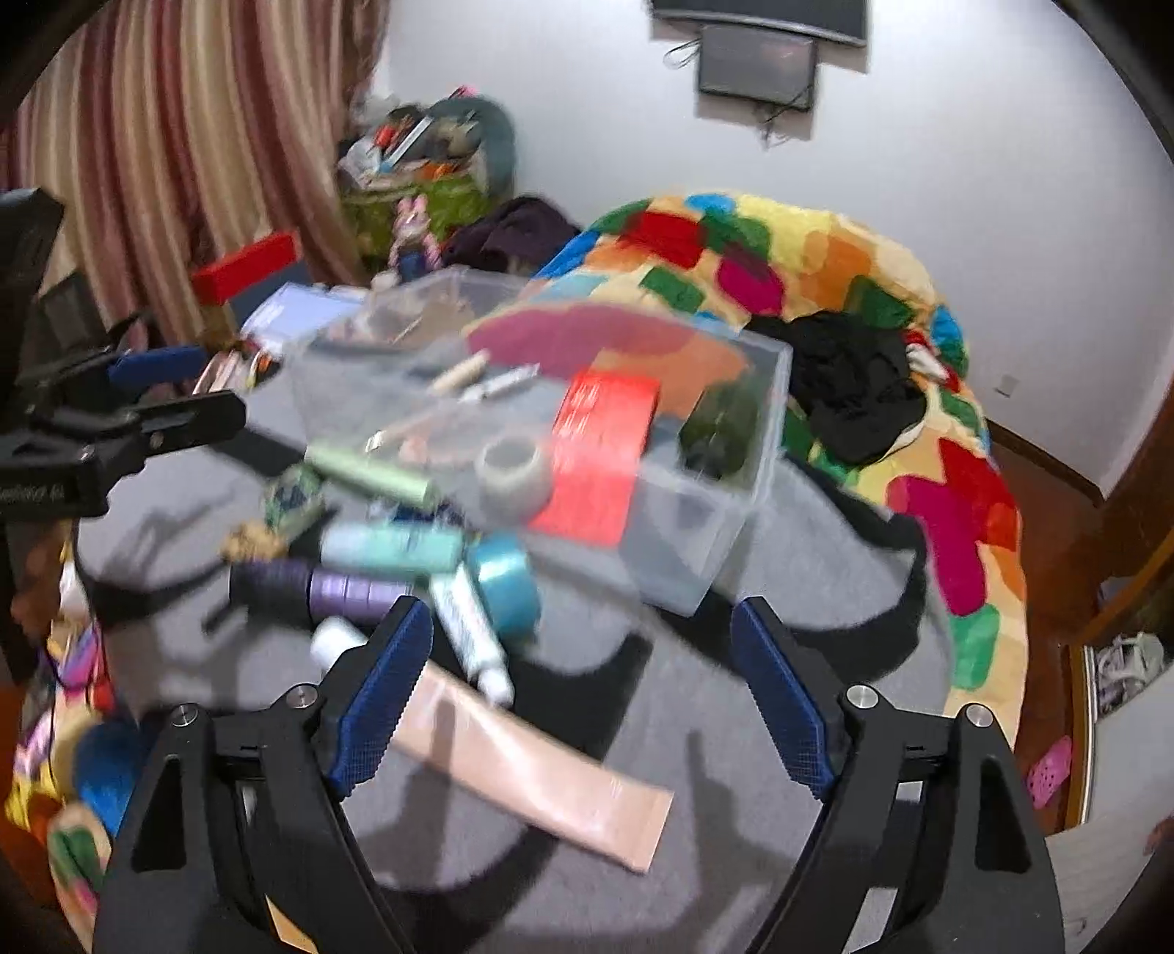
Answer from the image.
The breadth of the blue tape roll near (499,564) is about 2.1 cm.
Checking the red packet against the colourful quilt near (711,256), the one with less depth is the red packet.
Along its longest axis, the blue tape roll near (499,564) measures 4.1 cm.
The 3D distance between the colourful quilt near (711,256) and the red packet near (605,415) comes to 60.6 cm.
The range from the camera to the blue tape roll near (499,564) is 16.5 cm.
